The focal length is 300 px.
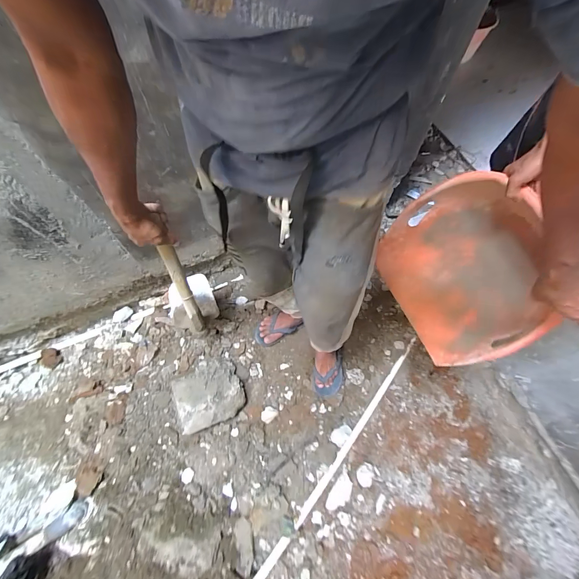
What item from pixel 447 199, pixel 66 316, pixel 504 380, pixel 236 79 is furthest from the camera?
pixel 66 316

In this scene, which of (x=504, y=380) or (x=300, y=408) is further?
(x=300, y=408)

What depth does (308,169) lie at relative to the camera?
0.399m

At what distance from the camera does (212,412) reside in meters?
1.087

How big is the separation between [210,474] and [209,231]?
0.879 m

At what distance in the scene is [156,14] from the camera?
0.212 m

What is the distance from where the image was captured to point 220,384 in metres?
1.085

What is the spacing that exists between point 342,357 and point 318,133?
3.289 ft

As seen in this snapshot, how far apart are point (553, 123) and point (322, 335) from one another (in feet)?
1.575

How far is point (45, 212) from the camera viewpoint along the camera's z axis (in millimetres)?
716

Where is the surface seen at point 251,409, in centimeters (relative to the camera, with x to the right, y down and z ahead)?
(-15.1, 47.2, 118.1)

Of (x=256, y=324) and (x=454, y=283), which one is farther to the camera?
(x=256, y=324)

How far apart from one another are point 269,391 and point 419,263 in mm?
747

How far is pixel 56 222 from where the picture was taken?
750 millimetres

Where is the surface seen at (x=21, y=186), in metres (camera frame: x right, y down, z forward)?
(-0.572, -0.220, 0.642)

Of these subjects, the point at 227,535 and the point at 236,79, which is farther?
the point at 227,535

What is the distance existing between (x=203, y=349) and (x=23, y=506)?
855 millimetres

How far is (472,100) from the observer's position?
1813mm

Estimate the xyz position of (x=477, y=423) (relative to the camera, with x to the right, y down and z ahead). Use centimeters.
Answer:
(72.1, 51.6, 114.5)

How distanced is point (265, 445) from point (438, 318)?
78.0 centimetres

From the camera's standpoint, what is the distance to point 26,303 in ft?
3.267

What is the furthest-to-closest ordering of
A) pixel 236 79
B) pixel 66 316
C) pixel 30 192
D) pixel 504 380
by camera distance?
pixel 66 316 > pixel 504 380 > pixel 30 192 > pixel 236 79

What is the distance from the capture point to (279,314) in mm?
1234
